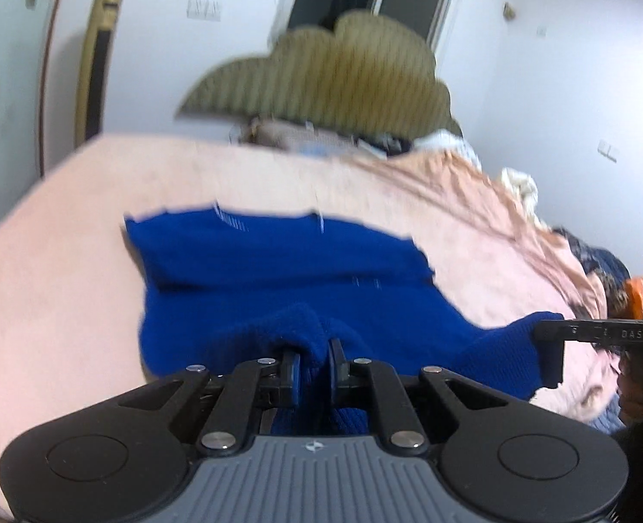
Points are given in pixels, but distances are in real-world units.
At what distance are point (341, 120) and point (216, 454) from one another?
1.92 m

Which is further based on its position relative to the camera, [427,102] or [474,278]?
[427,102]

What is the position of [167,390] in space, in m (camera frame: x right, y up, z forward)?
(-0.041, -0.035, 0.075)

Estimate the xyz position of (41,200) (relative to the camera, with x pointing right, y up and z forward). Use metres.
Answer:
(-0.464, 0.105, 0.378)

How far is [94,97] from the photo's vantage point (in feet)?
3.04

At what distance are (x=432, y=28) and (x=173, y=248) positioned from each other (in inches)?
87.89

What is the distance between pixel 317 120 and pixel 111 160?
1.32 metres

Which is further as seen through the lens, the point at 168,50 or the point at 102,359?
the point at 168,50

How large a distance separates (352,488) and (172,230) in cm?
41.8

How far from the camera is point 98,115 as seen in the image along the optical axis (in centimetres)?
98.3

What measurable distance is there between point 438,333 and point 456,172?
812 mm

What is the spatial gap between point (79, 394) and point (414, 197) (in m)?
0.87

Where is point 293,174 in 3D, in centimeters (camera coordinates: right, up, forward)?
(-6.7, 21.0, 76.0)

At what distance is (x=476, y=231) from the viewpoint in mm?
763

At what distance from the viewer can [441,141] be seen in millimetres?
1104

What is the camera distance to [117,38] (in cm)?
97.8

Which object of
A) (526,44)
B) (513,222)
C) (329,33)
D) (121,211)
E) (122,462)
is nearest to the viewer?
(122,462)

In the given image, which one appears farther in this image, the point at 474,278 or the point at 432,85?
the point at 432,85

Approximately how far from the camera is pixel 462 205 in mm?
870

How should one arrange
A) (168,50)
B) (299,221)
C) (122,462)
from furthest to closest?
(168,50) → (299,221) → (122,462)

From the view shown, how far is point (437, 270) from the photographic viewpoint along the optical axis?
0.54 meters

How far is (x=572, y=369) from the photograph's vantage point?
39.5cm

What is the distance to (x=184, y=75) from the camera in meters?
1.25
